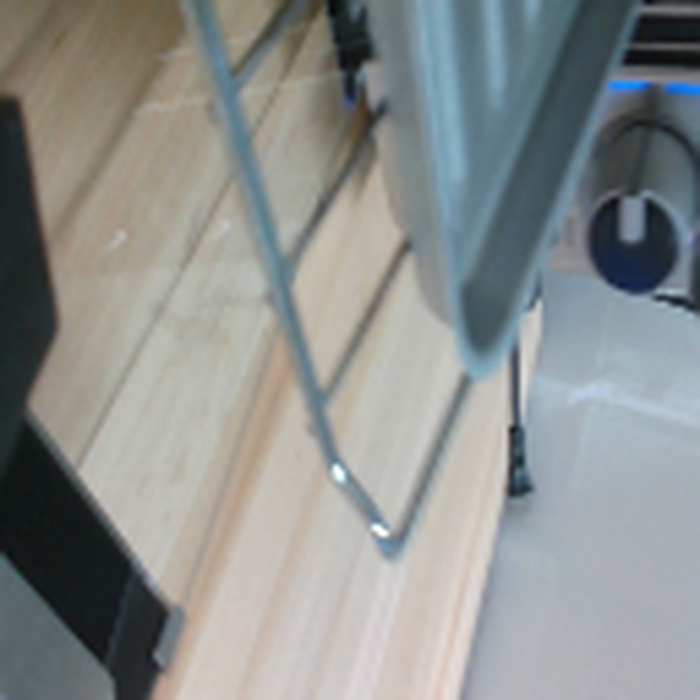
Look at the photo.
The depth of the spot at x=73, y=221 is 6.5 inches.
The real-world distance between the spot at x=265, y=549 and the spot at x=73, y=221 is approximately 5.6 inches.
Of the spot at x=216, y=172 and the spot at x=598, y=566, the camera is farther from the spot at x=598, y=566.
The distance from the camera to the spot at x=642, y=587 is 24.5 inches.
